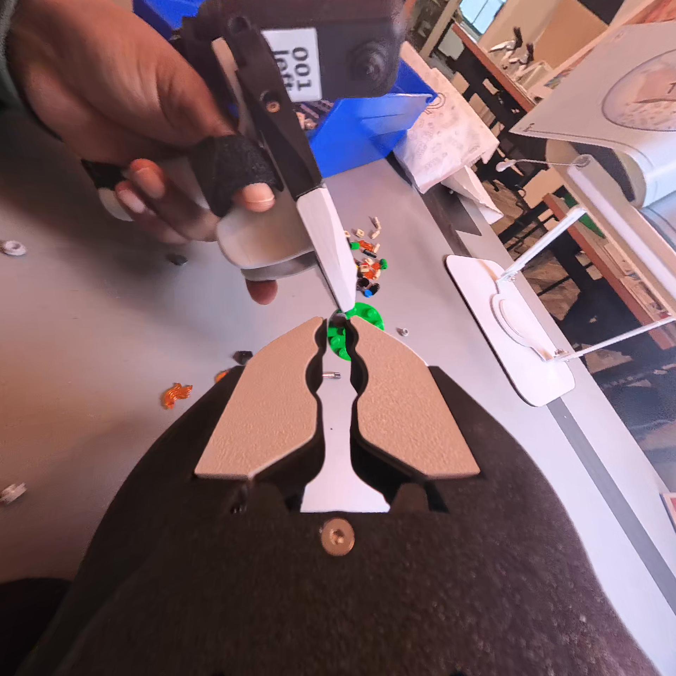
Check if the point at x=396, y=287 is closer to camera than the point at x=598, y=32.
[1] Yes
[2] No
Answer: 1
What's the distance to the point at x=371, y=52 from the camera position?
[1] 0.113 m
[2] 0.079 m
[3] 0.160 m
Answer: 3
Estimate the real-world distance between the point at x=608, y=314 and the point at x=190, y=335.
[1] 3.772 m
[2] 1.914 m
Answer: 2
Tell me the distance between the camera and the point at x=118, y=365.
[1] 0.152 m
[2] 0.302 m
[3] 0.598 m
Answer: 1
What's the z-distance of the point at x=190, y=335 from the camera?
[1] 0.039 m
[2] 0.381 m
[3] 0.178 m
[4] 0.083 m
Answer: 3
